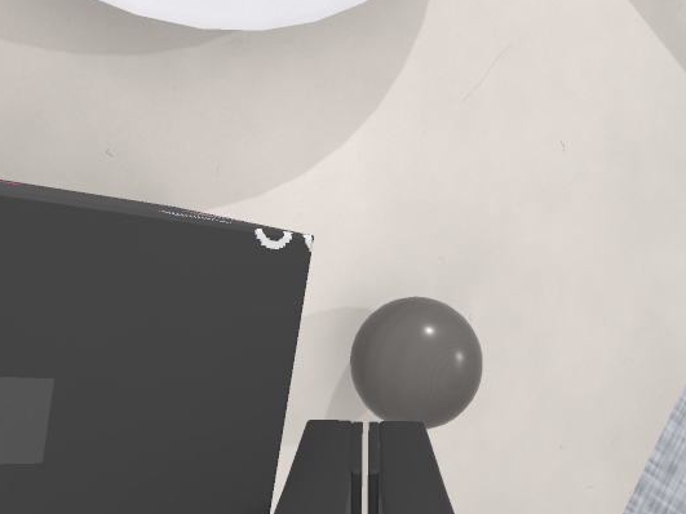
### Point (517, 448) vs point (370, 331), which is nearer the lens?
point (370, 331)

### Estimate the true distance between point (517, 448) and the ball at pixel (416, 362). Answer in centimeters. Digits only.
9.0

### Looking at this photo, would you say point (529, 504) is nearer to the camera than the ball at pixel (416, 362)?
no

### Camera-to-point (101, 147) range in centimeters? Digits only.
17.6

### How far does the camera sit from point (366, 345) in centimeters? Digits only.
19.4

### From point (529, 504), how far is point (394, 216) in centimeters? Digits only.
12.3

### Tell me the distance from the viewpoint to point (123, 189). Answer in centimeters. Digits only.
17.9

